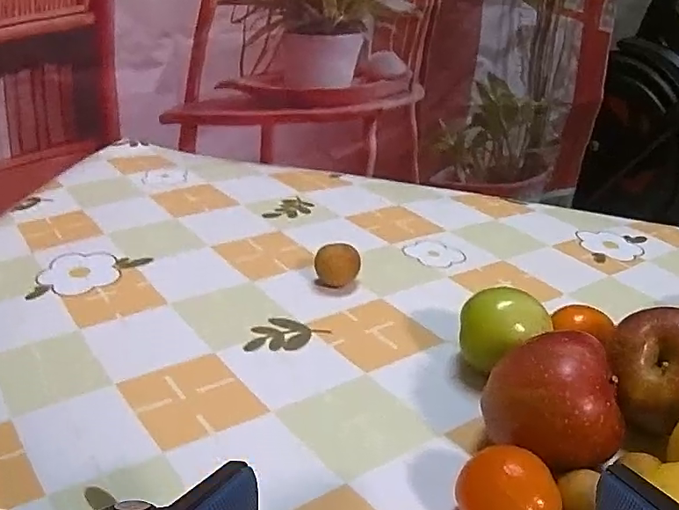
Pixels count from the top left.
When the exercise bike and the green apple @ [498, 316] are compared by camera distance, the farther is the exercise bike.
The range from the camera to the red apple @ [552, 397] is 10 inches.
The estimated width of the red apple @ [552, 397] is 2 inches.
